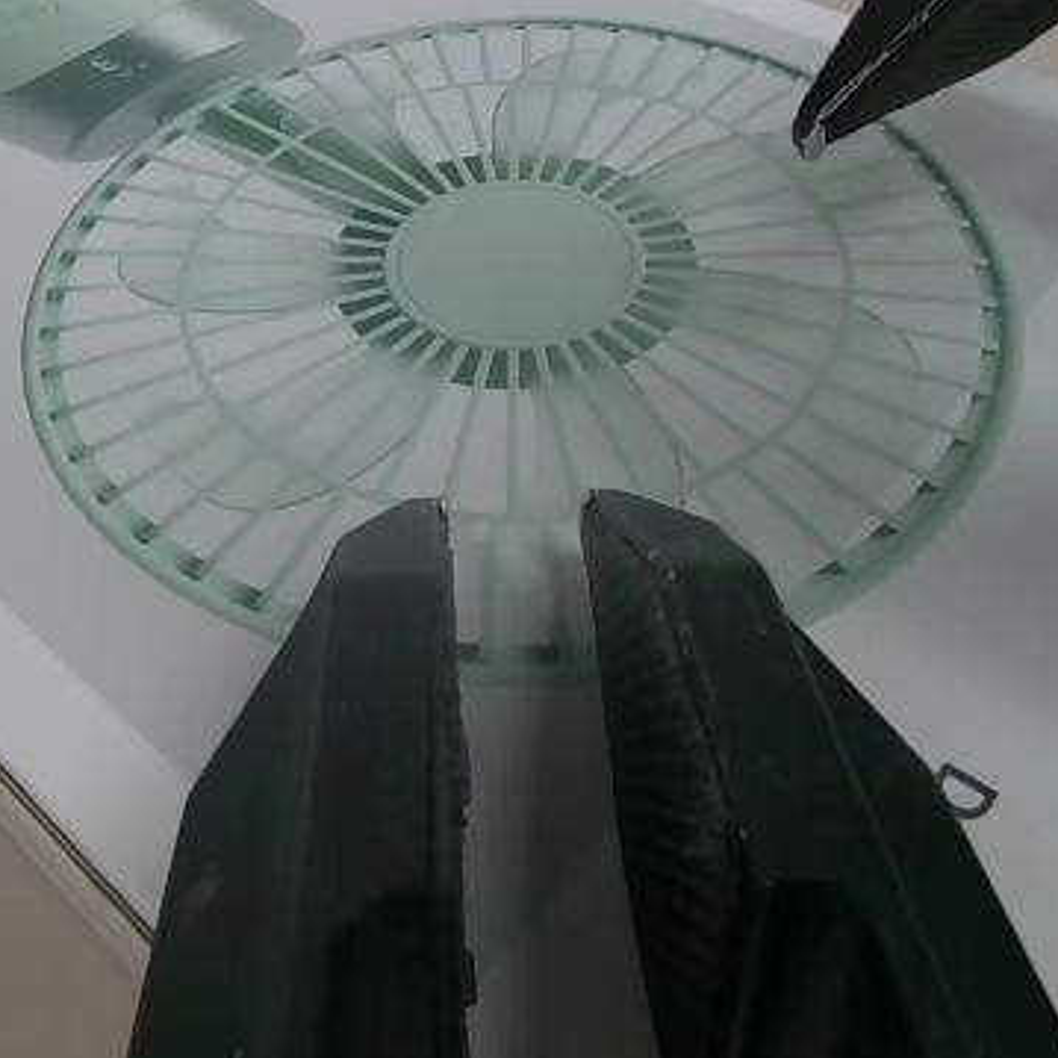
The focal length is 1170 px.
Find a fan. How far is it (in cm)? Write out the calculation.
Pixel: (502, 272)
Opposite edges: (42, 439), (990, 247)
Size in pixels = sqrt((990 - 42)^2 + (439 - 247)^2) = 967 px
True size ≈ 10.4 cm
Depth = focal length * true size / size in pixels = 1170 * 10.4 / 967 = 12.6 cm
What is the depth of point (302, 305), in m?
0.130
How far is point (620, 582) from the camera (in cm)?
9.3
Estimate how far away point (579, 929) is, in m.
0.086
